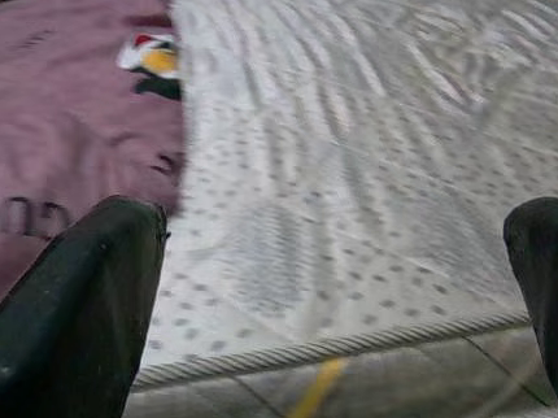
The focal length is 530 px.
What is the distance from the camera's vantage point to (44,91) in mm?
500

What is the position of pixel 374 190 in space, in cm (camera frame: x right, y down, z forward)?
(7.8, -1.6, 43.1)

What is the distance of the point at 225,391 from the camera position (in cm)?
30.6

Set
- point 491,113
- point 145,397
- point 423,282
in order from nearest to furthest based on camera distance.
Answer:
point 145,397
point 423,282
point 491,113

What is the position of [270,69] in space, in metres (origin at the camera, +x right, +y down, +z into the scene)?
(-0.010, -0.159, 0.594)

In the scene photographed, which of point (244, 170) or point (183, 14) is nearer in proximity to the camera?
point (244, 170)

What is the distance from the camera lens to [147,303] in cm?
9.4

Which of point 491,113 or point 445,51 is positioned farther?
point 445,51

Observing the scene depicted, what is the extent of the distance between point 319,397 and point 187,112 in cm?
31.2

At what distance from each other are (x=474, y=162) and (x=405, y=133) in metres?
0.071

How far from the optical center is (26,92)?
0.500 m

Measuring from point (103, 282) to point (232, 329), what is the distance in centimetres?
26.4

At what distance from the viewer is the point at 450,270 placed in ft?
1.202

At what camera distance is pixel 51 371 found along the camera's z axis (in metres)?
0.060

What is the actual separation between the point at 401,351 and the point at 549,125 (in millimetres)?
321

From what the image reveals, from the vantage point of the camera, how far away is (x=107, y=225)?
7.8cm

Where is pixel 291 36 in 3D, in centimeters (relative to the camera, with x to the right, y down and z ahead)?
(1.6, -21.9, 66.2)

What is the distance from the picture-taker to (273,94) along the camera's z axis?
550 mm

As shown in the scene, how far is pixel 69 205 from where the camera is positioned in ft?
1.133

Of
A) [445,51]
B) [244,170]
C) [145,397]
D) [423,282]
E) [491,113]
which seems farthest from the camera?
[445,51]

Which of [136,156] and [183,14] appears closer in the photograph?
[136,156]

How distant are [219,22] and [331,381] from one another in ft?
1.717

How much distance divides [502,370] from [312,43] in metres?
0.451
